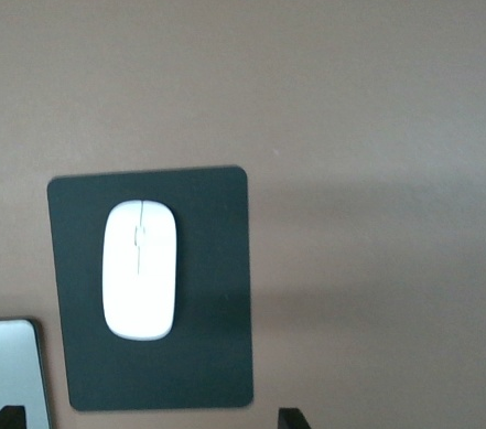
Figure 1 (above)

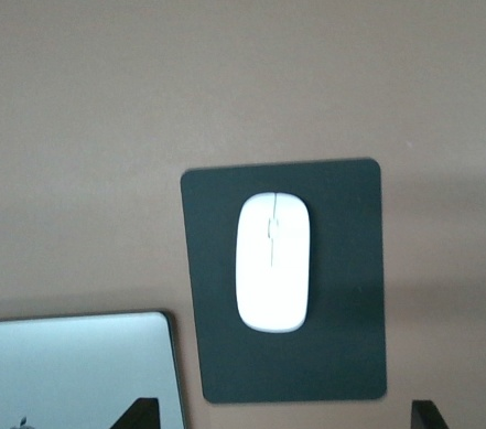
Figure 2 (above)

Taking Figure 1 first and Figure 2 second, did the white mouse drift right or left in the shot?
right
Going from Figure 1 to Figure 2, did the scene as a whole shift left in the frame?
no
